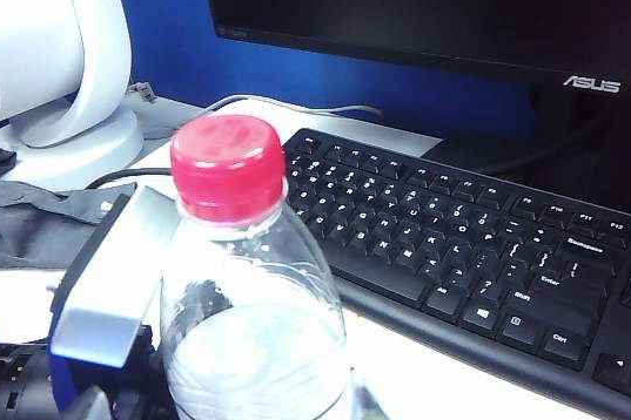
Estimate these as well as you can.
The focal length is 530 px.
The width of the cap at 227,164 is 35 millimetres.
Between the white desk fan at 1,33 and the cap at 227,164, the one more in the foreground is the cap.
